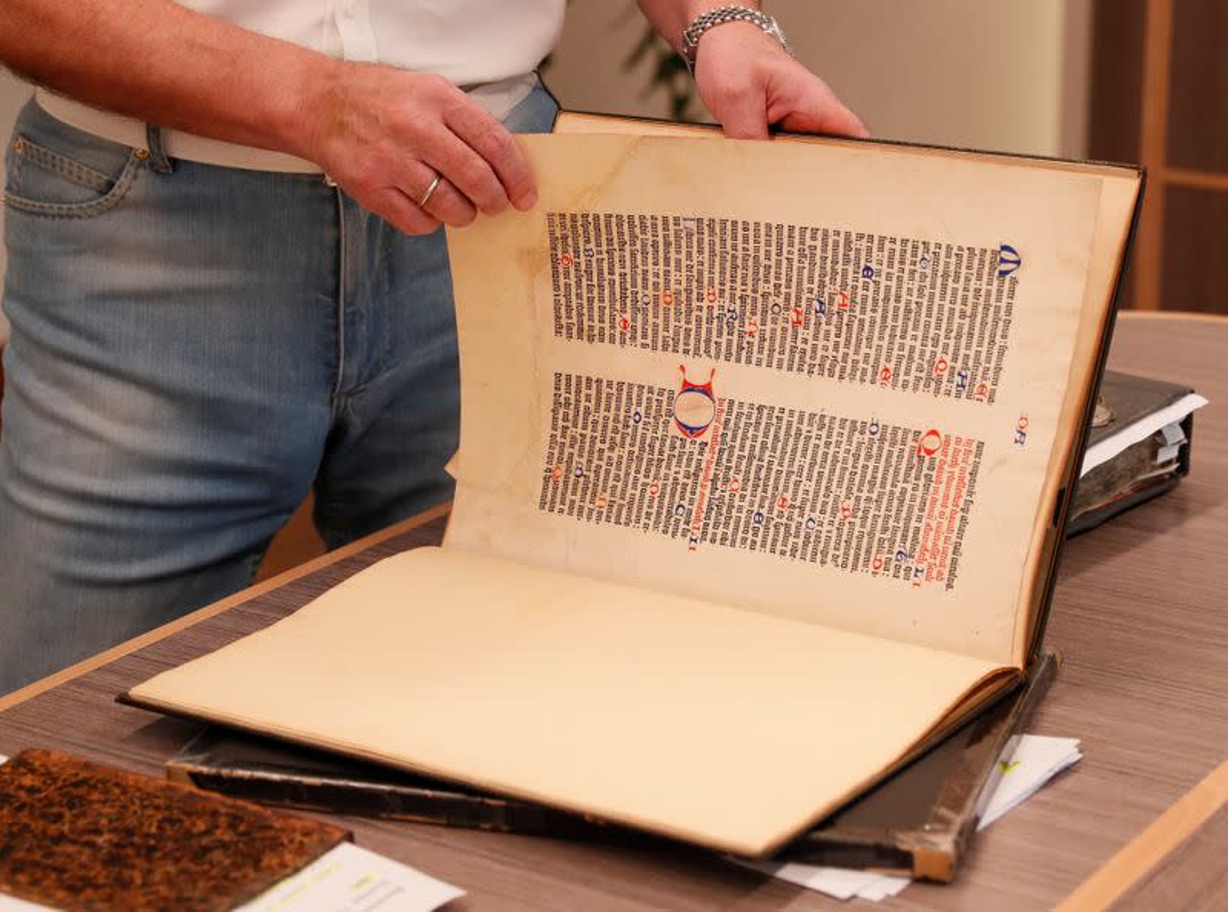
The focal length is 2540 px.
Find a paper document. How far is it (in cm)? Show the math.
Position in the image: (1004, 797)
Opposite edges: (811, 889), (1078, 745)
Size in the image = sqrt((1078 - 811)**2 + (889 - 745)**2) = 303 px
Real size ~ 16.6 cm
Distance from the camera = focal length * real size / size in the image = 2540 * 16.6 / 303 = 139.2 cm
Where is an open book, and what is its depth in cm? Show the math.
Position in the image: (720, 485)
Opposite edges: (352, 754), (1135, 171)
Size in the image = sqrt((1135 - 352)**2 + (754 - 171)**2) = 976 px
Real size ~ 57.8 cm
Distance from the camera = focal length * real size / size in the image = 2540 * 57.8 / 976 = 150.4 cm
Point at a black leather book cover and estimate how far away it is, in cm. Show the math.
Position in the image: (848, 837)
Opposite edges: (166, 769), (983, 794)
Size in the image = sqrt((983 - 166)**2 + (794 - 769)**2) = 817 px
Real size ~ 44.1 cm
Distance from the camera = focal length * real size / size in the image = 2540 * 44.1 / 817 = 137.1 cm
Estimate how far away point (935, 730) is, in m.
1.402
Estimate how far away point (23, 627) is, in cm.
184.8
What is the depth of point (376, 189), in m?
1.616
